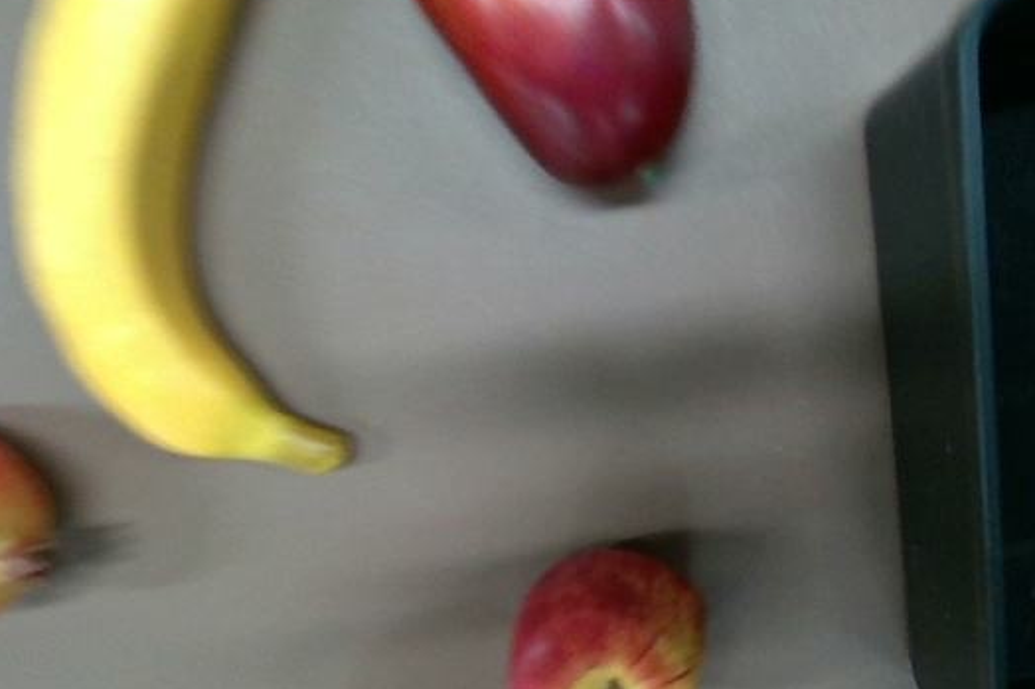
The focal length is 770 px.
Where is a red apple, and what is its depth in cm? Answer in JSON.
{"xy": [613, 622], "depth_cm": 23.7}
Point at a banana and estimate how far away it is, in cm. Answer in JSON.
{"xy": [125, 48], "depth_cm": 21.0}
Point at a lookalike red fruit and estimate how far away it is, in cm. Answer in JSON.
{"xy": [6, 494], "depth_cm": 26.1}
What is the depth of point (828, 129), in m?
0.239
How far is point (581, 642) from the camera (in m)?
0.237
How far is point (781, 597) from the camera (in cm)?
29.1
